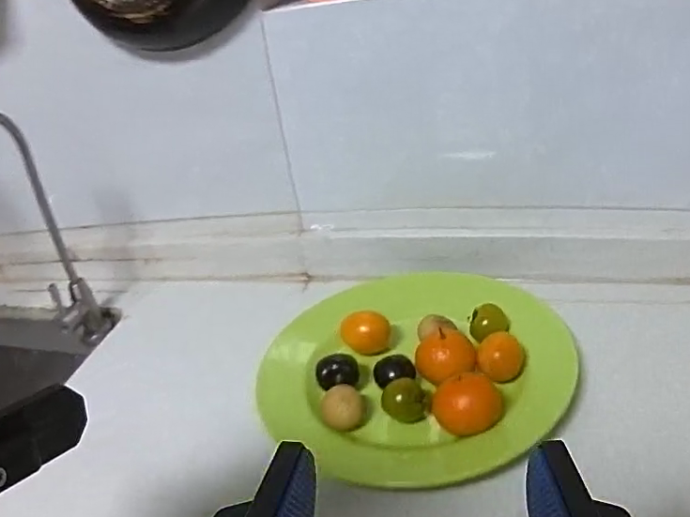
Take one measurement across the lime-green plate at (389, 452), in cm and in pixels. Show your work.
Real size ≈ 21.4 cm
Edges: (257, 380), (576, 380)
Apparent size = 576 - 257 = 319 px
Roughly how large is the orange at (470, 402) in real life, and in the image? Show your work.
Real size ≈ 3.9 cm
Edges: (438, 422), (496, 387)
Apparent size = √((496 - 438)² + (422 - 387)²) = 68 px
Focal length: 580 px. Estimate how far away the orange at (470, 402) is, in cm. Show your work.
Depth = focal length × real size / apparent size = 580 × 3.9 / 68 = 33.3 cm
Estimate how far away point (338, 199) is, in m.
0.500
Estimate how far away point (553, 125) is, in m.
0.426
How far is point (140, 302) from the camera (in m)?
0.537
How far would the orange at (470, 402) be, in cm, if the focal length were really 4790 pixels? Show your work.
Depth = focal length × real size / apparent size = 4790 × 3.9 / 68 = 274.7 cm
